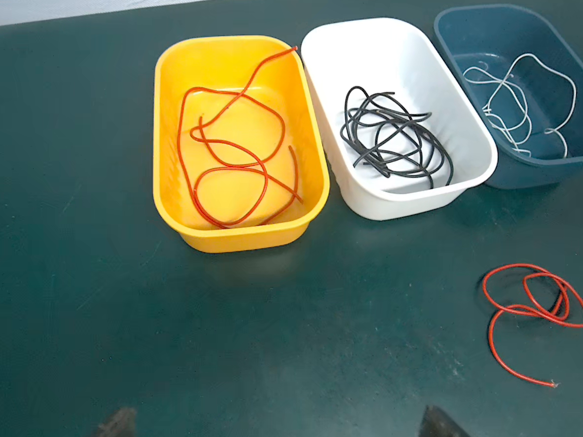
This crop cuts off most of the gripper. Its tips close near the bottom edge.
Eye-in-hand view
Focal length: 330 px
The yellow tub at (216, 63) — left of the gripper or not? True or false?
True.
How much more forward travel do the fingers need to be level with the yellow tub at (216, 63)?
Only counting the approach direction, the yellow tub at (216, 63) is forward of the fingertip plane by 39.5 cm.
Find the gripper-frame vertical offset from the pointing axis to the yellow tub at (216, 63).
For the arm to point straight at the yellow tub at (216, 63), its up/down shift in gripper coordinates is 8.7 cm up.
